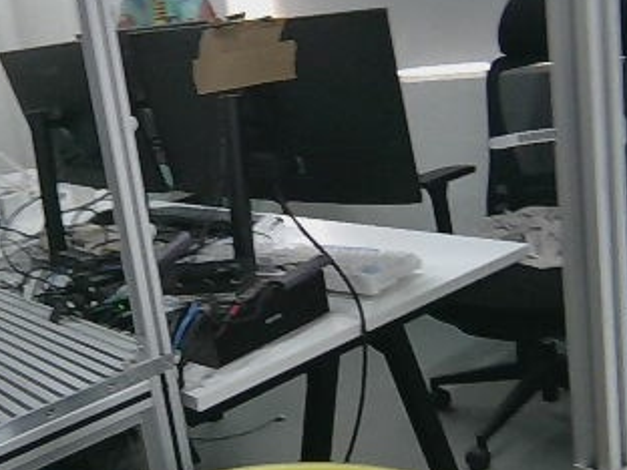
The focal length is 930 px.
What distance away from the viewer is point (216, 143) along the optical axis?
1561mm

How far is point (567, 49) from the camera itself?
0.600m

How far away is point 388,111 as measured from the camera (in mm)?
1428

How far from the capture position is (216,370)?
1.242 m

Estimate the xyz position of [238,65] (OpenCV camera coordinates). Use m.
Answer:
(-0.119, -0.267, 1.471)

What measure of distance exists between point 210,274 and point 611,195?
76.9 cm

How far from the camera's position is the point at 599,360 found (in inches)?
25.03

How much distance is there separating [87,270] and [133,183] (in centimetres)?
49.7

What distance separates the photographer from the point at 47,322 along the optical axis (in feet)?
4.287

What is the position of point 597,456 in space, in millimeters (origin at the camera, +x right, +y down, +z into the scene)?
(195, 154, 663)

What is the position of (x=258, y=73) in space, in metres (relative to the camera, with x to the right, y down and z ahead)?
(-0.087, -0.254, 1.470)

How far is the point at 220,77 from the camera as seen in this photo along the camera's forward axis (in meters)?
1.483

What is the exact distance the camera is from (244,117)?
5.092ft

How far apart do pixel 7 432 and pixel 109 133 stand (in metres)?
0.349

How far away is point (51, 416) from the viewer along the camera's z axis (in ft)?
3.349
